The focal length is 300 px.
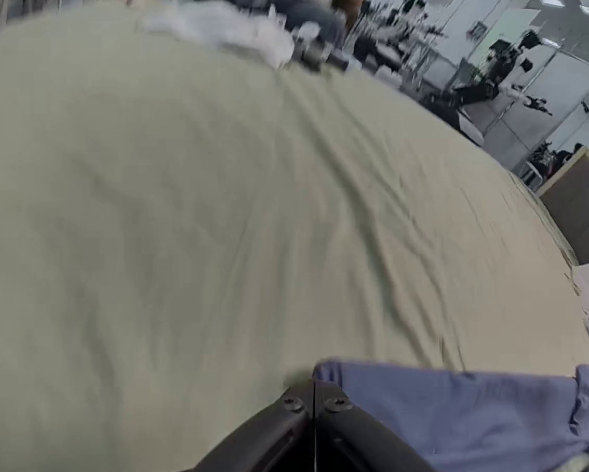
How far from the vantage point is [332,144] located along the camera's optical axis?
0.409 meters

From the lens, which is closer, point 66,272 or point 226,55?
point 66,272

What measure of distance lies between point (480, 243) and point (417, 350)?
310 millimetres

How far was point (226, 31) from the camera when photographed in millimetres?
516

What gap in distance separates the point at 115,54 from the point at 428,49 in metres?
4.118

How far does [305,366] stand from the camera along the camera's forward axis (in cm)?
19.0

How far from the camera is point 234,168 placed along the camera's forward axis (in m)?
0.290

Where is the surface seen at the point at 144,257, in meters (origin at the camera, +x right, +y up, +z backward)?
(-0.107, -0.014, -0.193)

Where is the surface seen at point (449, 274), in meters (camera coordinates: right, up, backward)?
(0.196, -0.048, -0.337)

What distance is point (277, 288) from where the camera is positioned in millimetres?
223

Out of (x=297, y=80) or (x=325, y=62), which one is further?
(x=325, y=62)

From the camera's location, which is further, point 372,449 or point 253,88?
point 253,88

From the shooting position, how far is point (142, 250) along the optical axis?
0.639 feet

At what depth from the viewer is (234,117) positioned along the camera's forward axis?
35.5 cm

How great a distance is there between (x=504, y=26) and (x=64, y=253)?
4.975 metres

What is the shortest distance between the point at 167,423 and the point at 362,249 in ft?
0.759

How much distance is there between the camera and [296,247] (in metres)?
0.258

